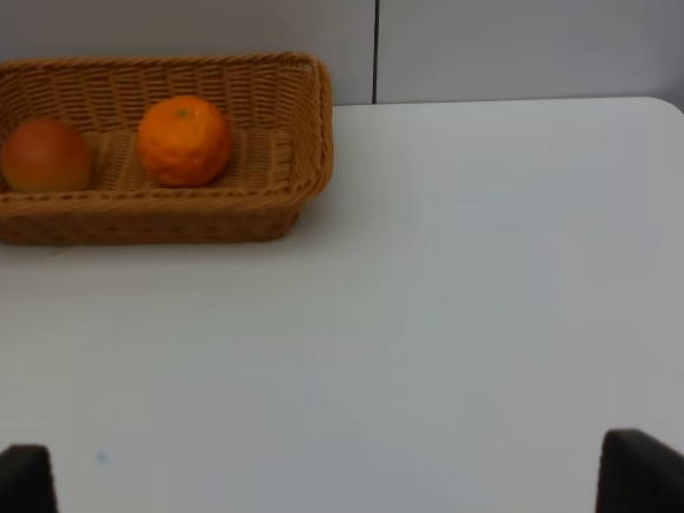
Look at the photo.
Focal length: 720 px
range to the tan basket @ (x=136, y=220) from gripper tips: 42.4cm.
